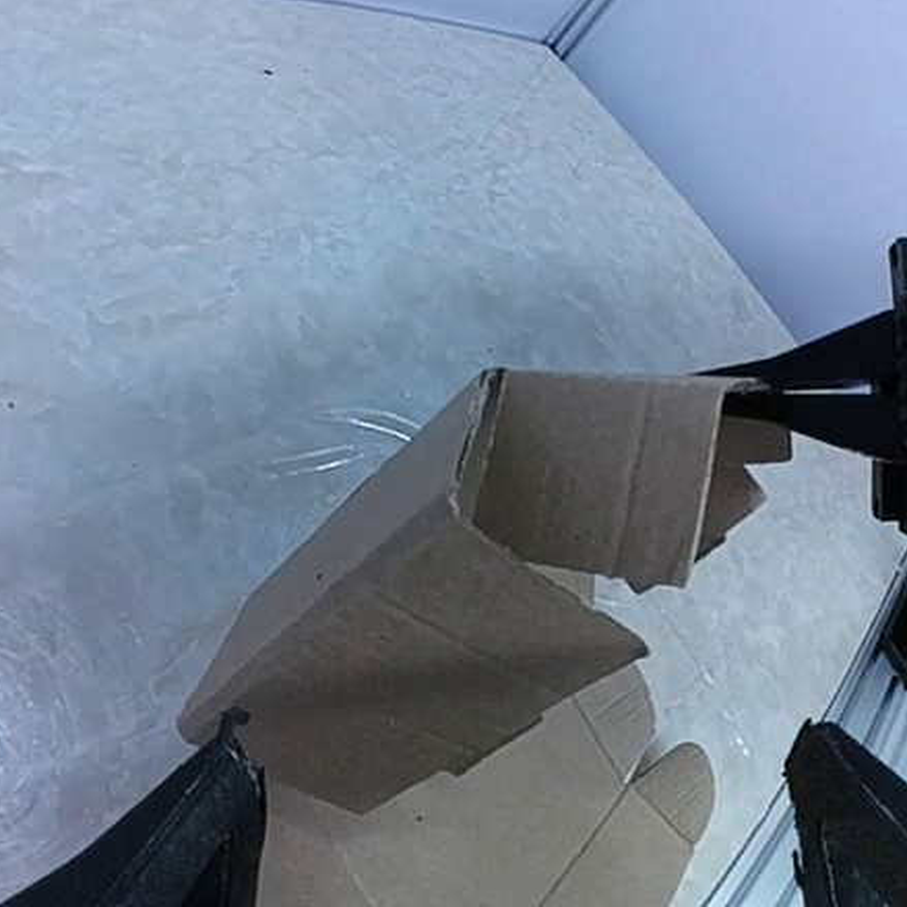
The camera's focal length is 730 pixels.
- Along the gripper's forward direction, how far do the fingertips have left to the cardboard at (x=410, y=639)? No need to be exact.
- 4 centimeters
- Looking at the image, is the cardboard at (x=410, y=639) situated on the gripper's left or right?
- left
